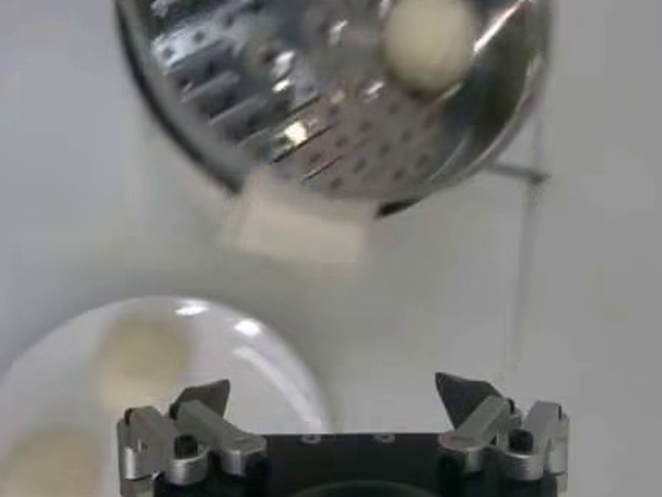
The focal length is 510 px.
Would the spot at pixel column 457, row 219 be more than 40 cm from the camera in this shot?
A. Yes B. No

A

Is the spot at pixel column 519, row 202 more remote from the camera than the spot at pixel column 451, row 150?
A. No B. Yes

B

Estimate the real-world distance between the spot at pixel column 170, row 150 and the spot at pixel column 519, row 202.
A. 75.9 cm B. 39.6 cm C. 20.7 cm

B

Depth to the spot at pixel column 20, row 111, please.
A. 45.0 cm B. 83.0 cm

A

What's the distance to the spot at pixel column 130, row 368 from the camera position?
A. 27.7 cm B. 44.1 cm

B

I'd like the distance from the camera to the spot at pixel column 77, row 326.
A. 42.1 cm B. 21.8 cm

A

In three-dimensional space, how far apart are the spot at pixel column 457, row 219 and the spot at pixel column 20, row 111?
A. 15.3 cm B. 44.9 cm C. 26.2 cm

B

